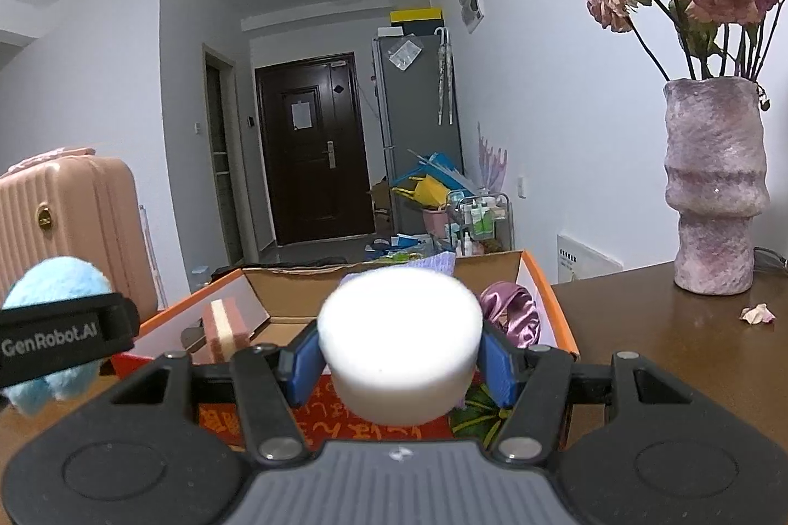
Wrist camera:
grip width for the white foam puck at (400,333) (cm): 4.9
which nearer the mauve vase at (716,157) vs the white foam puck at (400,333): white foam puck
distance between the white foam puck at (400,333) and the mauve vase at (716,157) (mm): 399
